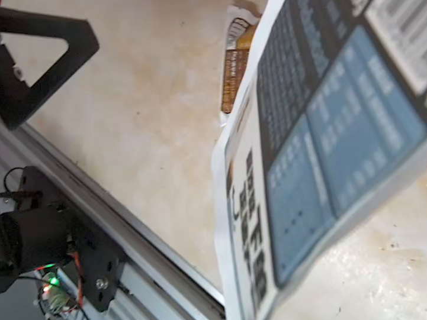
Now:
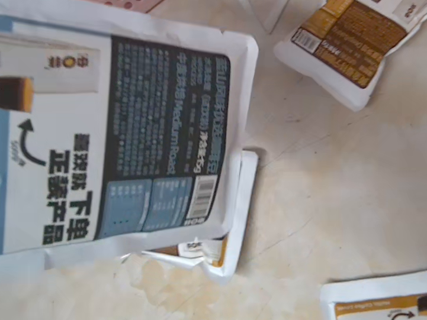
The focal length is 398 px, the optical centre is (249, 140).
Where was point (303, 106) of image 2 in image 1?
out of view
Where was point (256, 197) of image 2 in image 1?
hidden
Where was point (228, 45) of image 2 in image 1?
out of view
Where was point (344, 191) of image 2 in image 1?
out of view
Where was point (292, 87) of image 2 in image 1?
out of view
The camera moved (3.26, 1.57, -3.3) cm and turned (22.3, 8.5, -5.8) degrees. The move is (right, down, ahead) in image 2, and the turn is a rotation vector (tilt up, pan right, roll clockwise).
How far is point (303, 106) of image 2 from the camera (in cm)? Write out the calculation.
In image 1: out of view, so can't triangulate
Estimated depth ≈ 33.6 cm
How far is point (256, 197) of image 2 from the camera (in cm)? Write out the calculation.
In image 1: hidden, so can't triangulate
Estimated depth ≈ 32.3 cm
